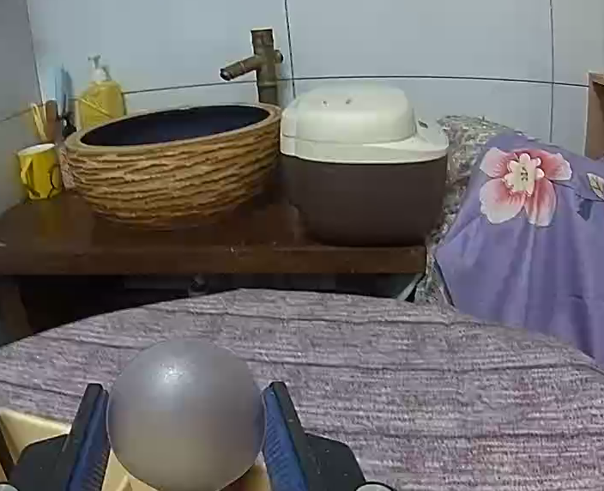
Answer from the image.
Given point (365, 30) and point (571, 194), return the one farther from the camera. Tell me briefly. -> Point (365, 30), I'd say.
Distance of point (276, 72) from the lens? A rough figure will do. Tell me briefly. -> 1.02m, roughly.
What depth would a depth sensor at the camera report for point (330, 172)? A rough figure will do. Tell me briefly. -> Maybe 0.66m.
what depth is point (202, 423) at
A rough figure will do. Answer in a sentence. -> The depth is 0.10m.
